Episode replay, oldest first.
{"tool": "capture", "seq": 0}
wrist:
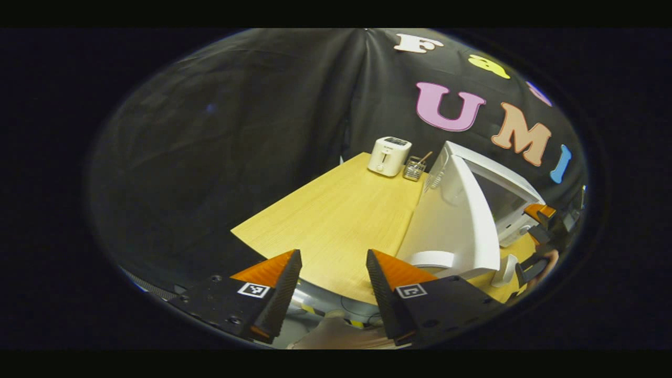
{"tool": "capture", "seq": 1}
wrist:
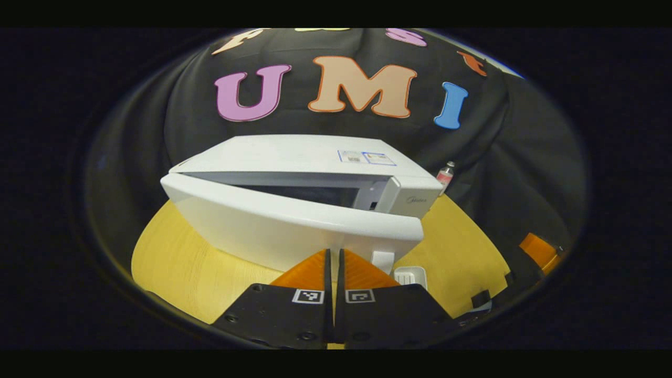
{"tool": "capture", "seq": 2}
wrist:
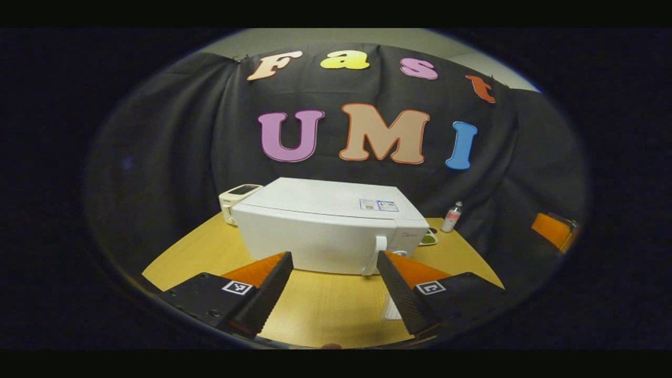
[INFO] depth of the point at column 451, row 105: 47.7cm
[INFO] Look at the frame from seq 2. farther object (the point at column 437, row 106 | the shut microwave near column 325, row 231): the point at column 437, row 106
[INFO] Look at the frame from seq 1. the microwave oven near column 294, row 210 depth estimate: 13.2cm
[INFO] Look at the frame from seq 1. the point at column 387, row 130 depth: 56.0cm
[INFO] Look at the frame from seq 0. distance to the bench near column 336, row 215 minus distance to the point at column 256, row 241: 11.1cm
